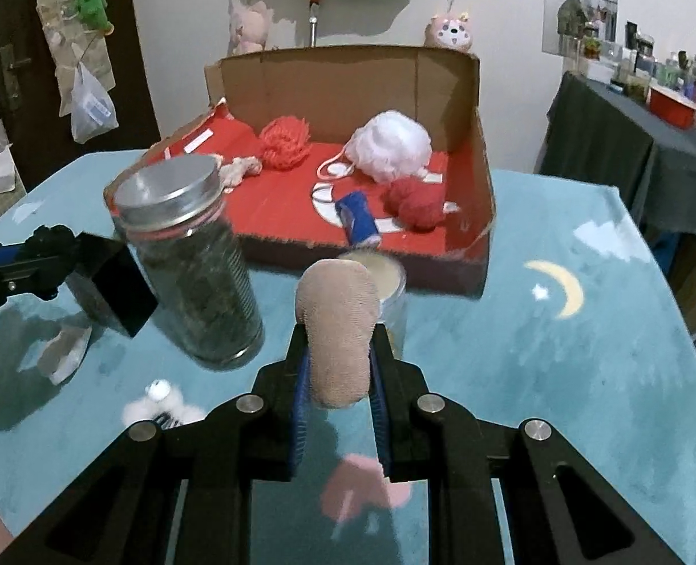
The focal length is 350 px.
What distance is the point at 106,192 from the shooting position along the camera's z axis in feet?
0.929

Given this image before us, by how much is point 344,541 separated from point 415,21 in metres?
1.312

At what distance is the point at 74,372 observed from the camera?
207mm

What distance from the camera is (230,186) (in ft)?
1.253

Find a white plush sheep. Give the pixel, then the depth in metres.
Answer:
[160, 404], 0.183 metres

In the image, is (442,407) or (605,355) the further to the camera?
(605,355)

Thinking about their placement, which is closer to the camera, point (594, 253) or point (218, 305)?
point (218, 305)

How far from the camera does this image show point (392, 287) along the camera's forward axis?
0.159 meters

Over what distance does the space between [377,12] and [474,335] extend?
1200 mm

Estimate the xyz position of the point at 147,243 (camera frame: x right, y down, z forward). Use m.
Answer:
(-0.094, -0.016, 0.146)

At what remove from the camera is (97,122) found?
100.1cm

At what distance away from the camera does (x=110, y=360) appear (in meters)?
0.218

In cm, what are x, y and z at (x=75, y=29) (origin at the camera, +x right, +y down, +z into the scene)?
(-107.6, -95.7, 78.3)

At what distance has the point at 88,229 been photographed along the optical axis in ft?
1.148

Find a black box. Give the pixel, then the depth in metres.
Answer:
[112,281], 0.208 metres

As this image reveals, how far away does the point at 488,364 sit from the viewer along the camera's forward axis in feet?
0.693

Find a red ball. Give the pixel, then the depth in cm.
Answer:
(417,202), 29.5 cm

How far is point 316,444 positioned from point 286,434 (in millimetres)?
126

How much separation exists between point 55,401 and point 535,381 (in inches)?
13.35

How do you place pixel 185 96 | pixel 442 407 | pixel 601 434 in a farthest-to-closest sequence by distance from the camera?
pixel 185 96 → pixel 601 434 → pixel 442 407
